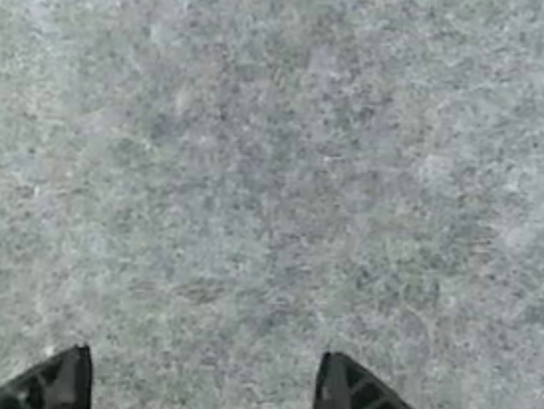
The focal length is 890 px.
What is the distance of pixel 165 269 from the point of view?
0.22 meters

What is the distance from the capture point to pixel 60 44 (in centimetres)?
22.7

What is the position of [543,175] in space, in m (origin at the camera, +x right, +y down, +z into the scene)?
(0.063, -0.007, 0.218)

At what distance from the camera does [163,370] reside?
0.21m

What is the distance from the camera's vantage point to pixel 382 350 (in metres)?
0.21

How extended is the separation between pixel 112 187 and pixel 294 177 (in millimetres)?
45

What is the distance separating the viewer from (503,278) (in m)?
0.21

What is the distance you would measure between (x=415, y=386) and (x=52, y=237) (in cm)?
9.5

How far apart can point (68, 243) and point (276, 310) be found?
5.4 centimetres

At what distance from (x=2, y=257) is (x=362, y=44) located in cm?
10.4

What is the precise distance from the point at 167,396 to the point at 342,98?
8.4 cm

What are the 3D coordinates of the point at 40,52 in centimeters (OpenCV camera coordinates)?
(-5.9, -3.9, 22.7)

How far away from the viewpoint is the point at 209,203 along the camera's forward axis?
21.9 cm

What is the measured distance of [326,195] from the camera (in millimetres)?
218

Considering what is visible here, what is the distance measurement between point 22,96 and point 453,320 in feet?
0.39

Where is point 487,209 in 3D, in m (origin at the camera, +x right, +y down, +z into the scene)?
(0.050, 0.001, 0.217)

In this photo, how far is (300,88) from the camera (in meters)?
0.22

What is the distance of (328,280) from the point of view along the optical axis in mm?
215
